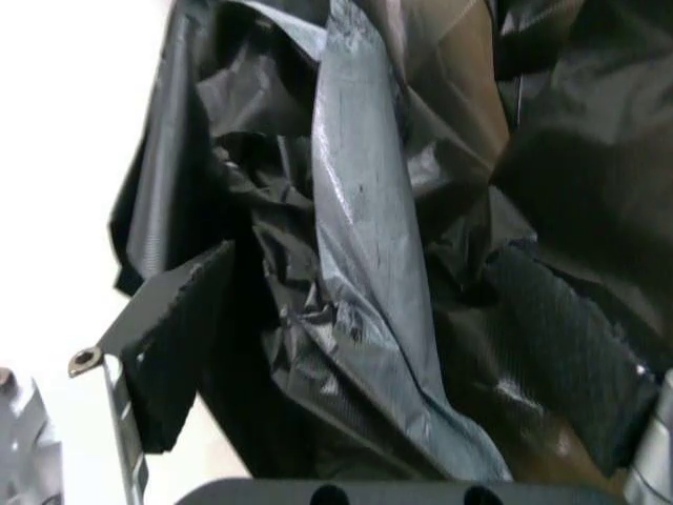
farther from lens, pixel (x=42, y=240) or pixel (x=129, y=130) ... Pixel (x=129, y=130).
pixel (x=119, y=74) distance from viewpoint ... 0.215 m.
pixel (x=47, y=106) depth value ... 0.192 m.
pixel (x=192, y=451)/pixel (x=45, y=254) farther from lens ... Pixel (x=192, y=451).
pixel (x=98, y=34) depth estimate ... 0.210 m.
